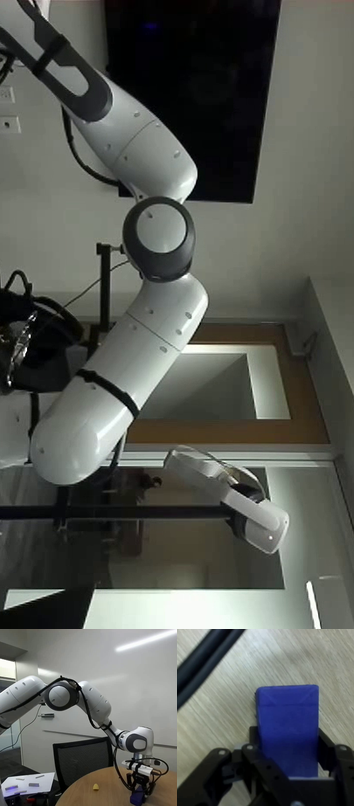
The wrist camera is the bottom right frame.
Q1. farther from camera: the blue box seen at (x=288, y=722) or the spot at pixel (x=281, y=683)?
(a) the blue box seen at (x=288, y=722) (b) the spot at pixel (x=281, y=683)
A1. b

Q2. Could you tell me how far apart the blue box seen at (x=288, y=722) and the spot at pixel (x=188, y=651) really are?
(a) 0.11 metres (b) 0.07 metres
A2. a

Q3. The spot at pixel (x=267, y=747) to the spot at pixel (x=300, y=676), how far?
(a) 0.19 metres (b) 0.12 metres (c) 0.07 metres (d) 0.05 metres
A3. c

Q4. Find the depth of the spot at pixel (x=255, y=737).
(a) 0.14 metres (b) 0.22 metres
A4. a

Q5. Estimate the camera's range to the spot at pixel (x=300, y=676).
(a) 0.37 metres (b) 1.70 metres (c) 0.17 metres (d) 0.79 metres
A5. c

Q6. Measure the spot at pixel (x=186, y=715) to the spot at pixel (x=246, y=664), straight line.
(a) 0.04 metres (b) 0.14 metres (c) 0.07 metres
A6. c

